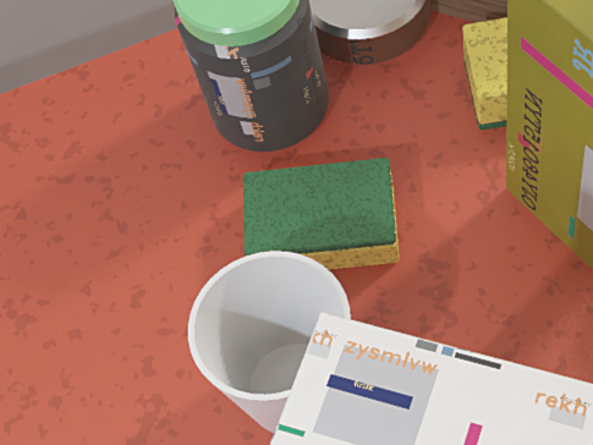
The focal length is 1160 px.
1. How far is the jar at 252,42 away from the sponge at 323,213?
approximately 0.106 metres
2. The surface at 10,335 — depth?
approximately 0.702 metres
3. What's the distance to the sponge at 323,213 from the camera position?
approximately 0.677 metres
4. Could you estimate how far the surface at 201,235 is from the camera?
approximately 0.717 metres
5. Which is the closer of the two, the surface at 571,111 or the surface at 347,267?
the surface at 571,111
